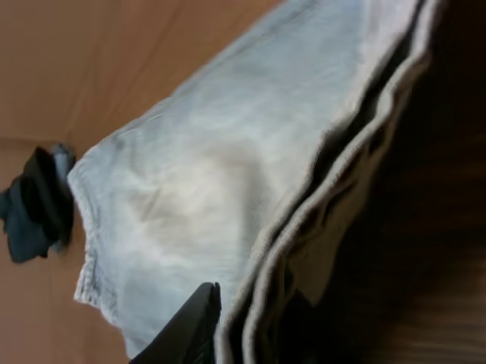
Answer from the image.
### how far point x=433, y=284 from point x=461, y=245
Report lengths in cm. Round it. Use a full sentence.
The 3D distance between point x=433, y=284 and point x=461, y=245 comes to 2 centimetres.

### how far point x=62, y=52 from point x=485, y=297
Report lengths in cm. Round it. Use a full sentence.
The 3D distance between point x=62, y=52 and point x=485, y=297 comes to 70 centimetres.

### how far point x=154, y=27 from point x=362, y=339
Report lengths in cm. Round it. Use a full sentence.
The 3D distance between point x=154, y=27 and point x=362, y=339 comes to 36 centimetres.

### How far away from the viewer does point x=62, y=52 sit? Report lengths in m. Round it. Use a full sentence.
Point x=62, y=52 appears at a camera distance of 0.60 metres.

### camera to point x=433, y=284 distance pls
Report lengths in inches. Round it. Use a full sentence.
The distance from the camera to point x=433, y=284 is 5 inches.

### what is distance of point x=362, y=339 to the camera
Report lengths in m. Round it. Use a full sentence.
Point x=362, y=339 has a depth from the camera of 0.15 metres.

